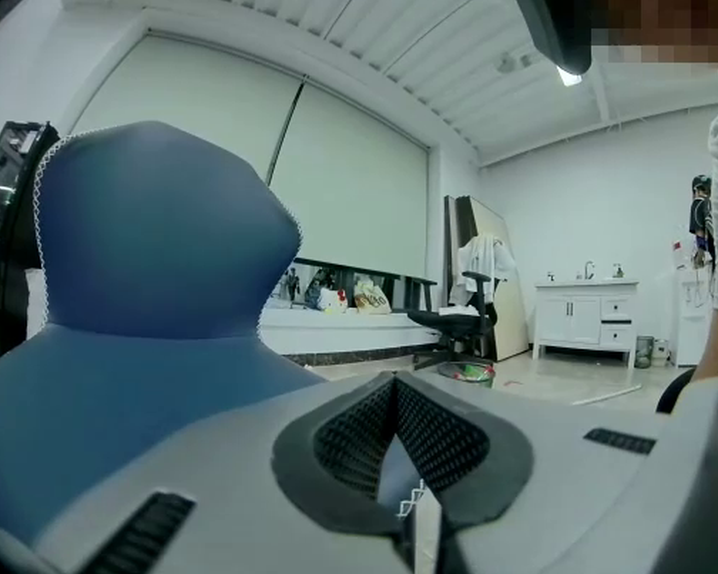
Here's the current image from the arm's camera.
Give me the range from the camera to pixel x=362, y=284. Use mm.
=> 2086mm
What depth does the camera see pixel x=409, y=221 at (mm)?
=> 2330mm
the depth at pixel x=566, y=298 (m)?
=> 1.53m
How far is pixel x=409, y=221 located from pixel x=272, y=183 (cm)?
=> 148cm
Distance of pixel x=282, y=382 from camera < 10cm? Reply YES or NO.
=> NO
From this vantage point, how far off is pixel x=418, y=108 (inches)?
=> 81in
